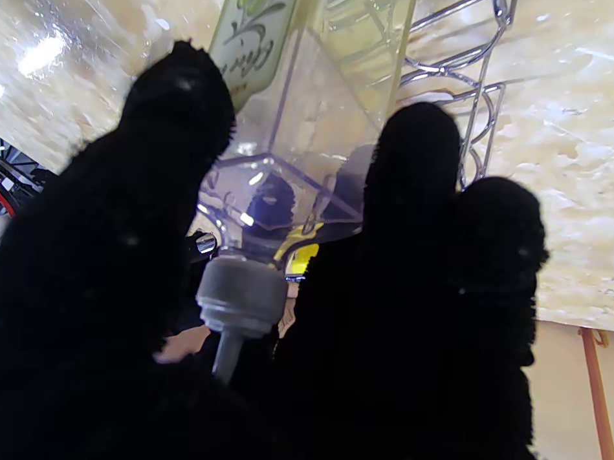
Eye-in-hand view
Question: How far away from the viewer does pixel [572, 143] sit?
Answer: 0.231 m

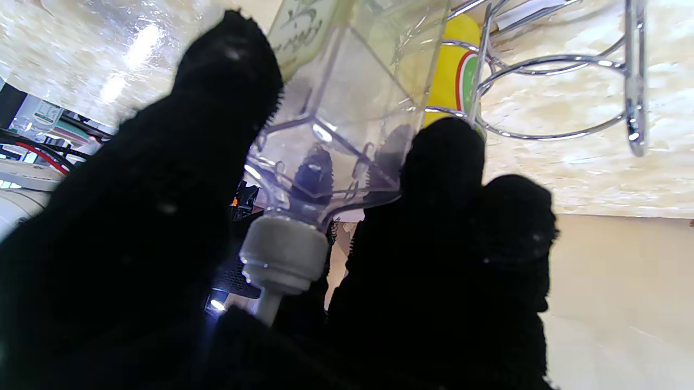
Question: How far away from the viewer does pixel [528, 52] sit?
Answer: 0.184 m

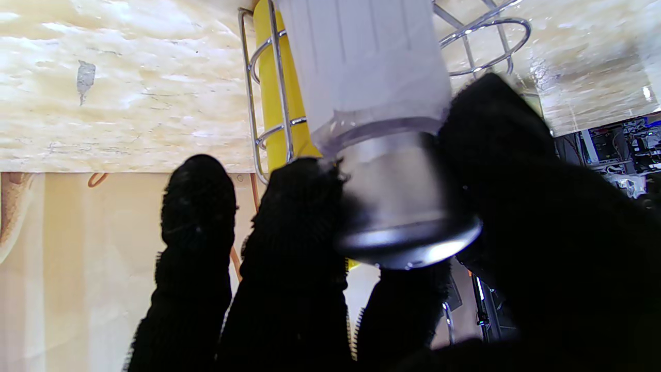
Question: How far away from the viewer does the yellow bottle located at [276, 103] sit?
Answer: 0.120 m

